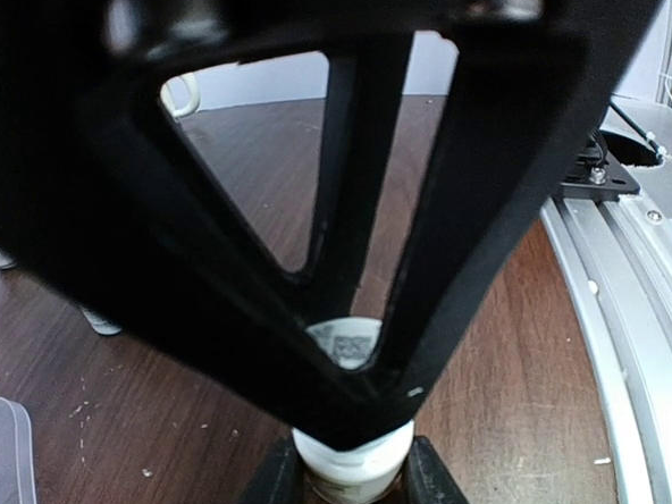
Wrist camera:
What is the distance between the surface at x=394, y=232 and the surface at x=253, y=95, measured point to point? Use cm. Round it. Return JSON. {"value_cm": 40}
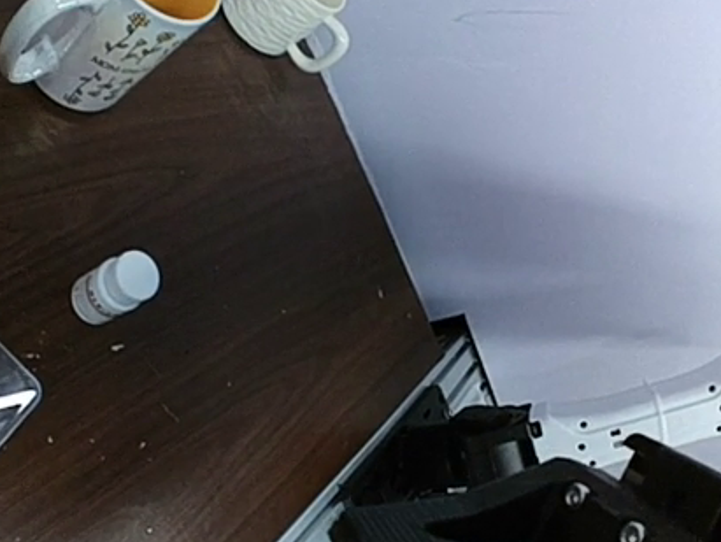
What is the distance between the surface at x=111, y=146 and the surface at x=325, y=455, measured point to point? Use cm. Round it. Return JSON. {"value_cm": 30}
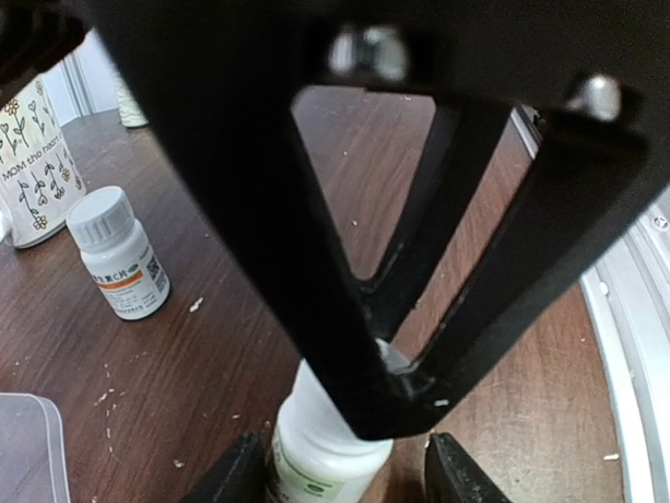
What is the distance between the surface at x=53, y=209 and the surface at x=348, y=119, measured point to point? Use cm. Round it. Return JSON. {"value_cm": 26}
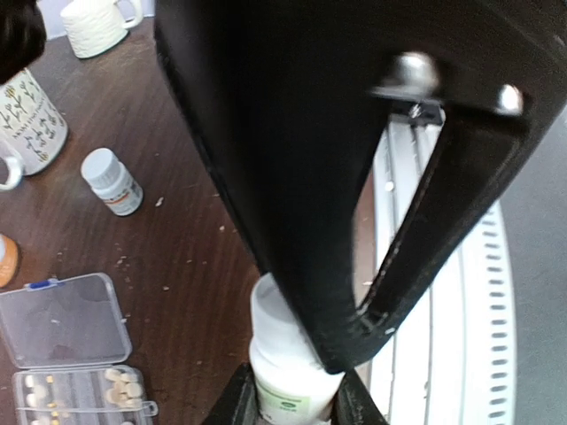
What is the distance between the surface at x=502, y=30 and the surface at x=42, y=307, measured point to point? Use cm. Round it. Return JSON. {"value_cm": 29}
